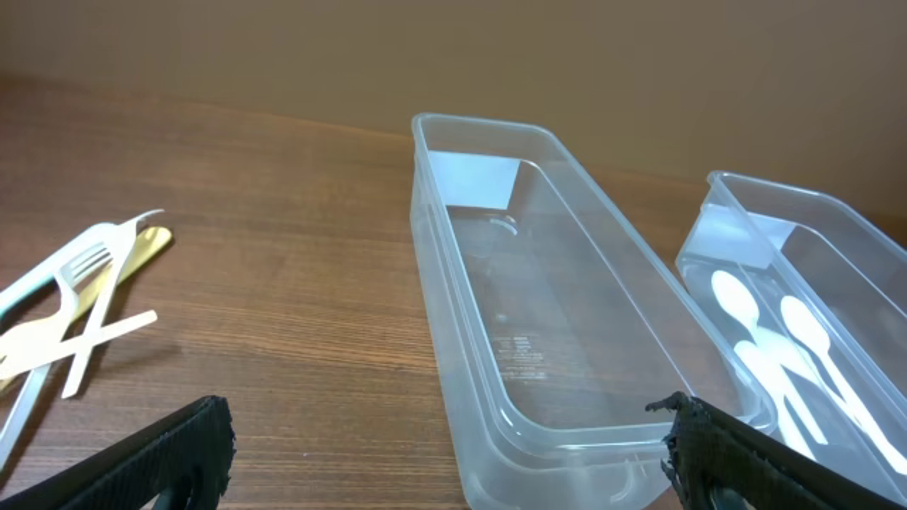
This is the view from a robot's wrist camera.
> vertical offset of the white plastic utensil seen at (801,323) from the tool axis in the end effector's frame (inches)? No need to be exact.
Move 6 in down.
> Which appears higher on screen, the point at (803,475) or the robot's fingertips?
The robot's fingertips are higher in the picture.
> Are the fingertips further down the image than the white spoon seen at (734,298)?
Yes.
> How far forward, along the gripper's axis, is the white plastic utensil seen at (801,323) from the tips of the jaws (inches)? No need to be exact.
About 10 in along the axis.
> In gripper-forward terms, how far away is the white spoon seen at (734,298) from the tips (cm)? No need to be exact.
30 cm more.
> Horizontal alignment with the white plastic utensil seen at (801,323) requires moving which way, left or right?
Confirmed: right.
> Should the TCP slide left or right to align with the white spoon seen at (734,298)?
Hmm, right.
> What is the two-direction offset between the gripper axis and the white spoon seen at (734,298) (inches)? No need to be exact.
It's 10 in right and 6 in down in the gripper's frame.
